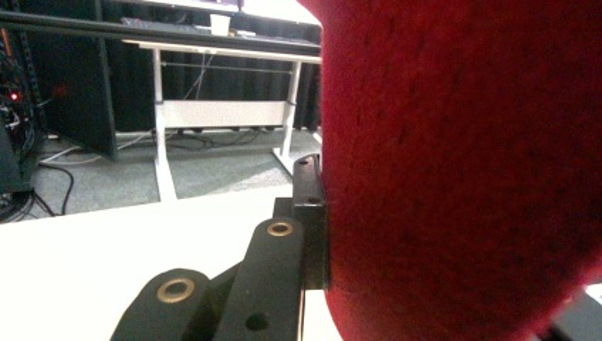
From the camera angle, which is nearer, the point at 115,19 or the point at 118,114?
the point at 115,19

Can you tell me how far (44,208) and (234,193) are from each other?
3.741 ft

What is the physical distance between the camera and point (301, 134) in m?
2.441

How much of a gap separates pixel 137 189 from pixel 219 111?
0.565 m

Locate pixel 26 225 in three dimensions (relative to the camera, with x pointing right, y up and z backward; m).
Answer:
(-0.362, -0.072, -0.403)

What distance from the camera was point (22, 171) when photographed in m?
1.260

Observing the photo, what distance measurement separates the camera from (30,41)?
1440mm

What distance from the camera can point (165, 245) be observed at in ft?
1.355

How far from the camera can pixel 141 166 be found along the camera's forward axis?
1.621 metres

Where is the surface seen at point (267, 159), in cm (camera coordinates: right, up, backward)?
(-21.0, 6.9, -193.2)

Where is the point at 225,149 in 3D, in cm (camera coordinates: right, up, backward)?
(-48.3, 13.3, -195.7)

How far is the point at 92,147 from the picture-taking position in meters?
1.506

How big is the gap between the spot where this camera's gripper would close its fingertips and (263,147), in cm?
198.8

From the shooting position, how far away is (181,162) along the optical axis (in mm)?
1722

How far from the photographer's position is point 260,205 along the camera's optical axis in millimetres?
532

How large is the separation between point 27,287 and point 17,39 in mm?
1670

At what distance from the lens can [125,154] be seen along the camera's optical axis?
5.612 feet

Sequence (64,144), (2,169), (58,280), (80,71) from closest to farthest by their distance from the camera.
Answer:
1. (58,280)
2. (2,169)
3. (80,71)
4. (64,144)

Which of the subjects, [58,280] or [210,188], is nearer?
[58,280]

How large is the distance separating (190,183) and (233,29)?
2.655 ft

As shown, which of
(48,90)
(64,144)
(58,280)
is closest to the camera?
(58,280)

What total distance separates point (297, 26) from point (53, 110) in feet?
4.435

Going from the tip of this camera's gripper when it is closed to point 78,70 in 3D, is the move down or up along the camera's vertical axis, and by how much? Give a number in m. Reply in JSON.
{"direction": "up", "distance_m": 0.446}

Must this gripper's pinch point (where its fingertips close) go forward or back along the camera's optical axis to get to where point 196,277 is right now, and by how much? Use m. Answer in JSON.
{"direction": "back", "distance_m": 0.056}

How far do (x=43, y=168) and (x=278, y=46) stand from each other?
1.291m

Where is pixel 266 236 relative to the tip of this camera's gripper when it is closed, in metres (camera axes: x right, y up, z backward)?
(-0.017, -0.007, 0.046)

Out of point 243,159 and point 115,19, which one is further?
point 243,159
